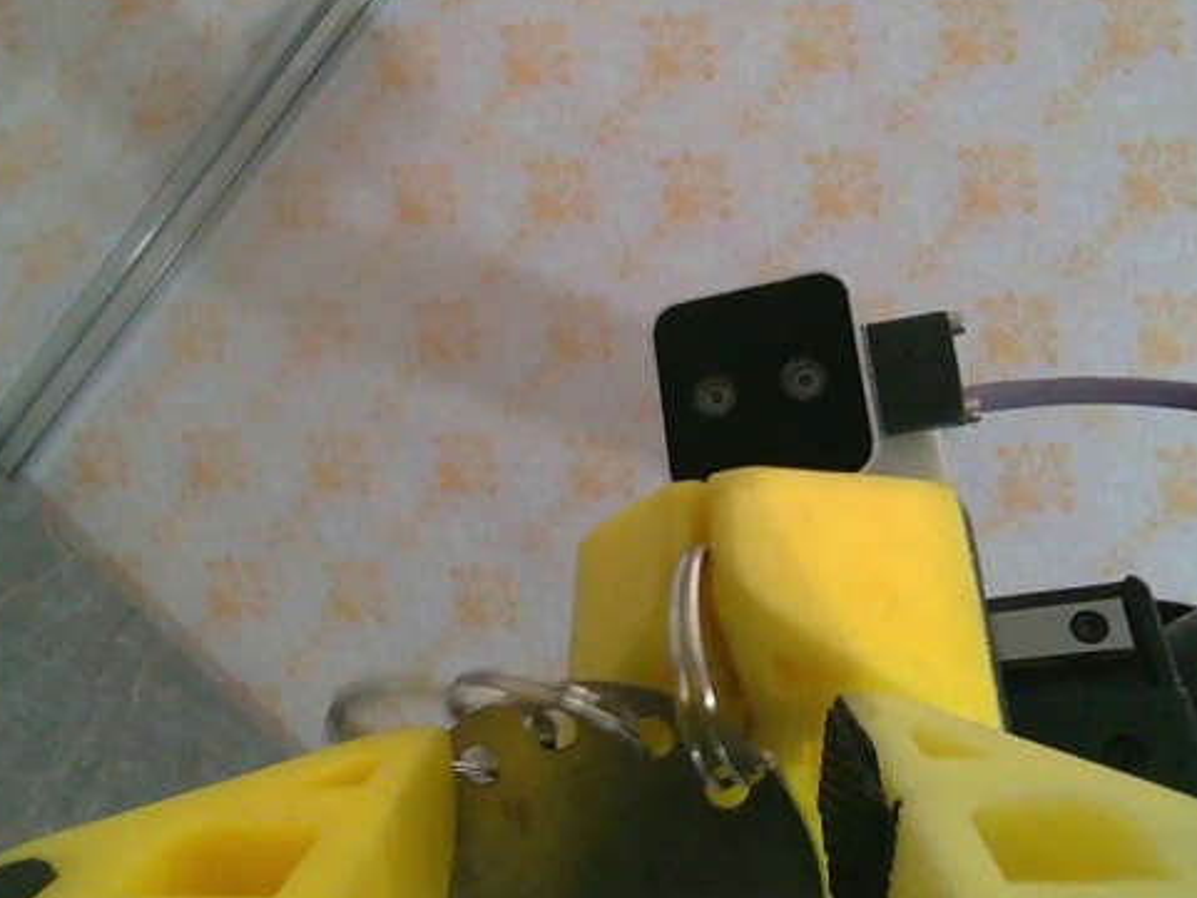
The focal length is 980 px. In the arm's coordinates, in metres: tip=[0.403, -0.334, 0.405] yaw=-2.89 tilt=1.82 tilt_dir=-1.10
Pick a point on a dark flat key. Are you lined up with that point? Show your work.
Dark flat key: pixel (615, 856)
Spot straight below the gripper: (639, 747)
Error right in the image ~ 0.004 m
Error up in the image ~ -0.006 m
Image right, in the arm's axes = (cos(yaw), sin(yaw)) = (cos(-2.89), sin(-2.89)) = (-0.969, -0.249)
Image up, in the arm's axes = (-sin(yaw), cos(yaw)) = (0.249, -0.969)
Move = error right * image right + error up * image up = 0.004 * (-0.969, -0.249) + (-0.006) * (0.249, -0.969) = (-0.005, 0.005) m
Goal = tip + move = (0.403, -0.334) + (-0.005, 0.005) = (0.398, -0.329) m
Distance to move = sqrt((-0.005)**2 + 0.005**2) = 0.007 m
Lined up (within 0.02 m)? 0.007 < 0.02, so yes
